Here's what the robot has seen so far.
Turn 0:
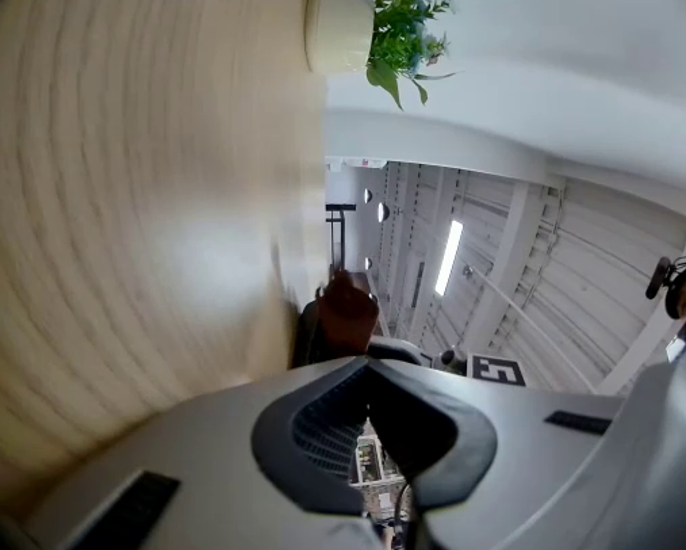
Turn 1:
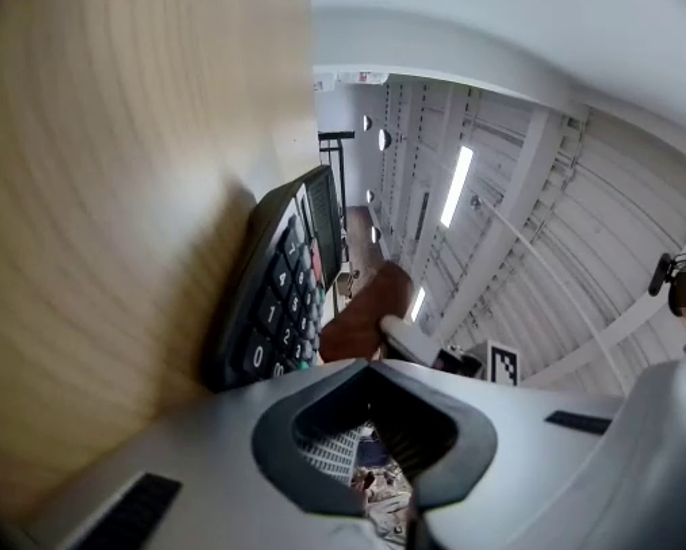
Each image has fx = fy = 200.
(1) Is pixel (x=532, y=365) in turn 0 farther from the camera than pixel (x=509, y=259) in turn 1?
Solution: No.
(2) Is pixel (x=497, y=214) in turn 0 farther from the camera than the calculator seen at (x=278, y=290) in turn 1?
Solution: Yes.
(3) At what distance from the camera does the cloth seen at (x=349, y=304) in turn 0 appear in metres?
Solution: Approximately 0.19 metres.
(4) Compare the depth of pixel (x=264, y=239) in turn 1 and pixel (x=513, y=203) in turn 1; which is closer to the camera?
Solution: Pixel (x=264, y=239) in turn 1.
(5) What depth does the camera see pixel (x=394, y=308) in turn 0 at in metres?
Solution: Approximately 5.09 metres.
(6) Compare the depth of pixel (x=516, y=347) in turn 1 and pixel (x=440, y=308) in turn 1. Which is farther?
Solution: Pixel (x=440, y=308) in turn 1.
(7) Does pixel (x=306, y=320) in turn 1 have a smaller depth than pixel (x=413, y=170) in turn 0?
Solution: Yes.
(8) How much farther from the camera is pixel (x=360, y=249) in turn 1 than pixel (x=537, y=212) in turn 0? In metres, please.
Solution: 3.43 metres.
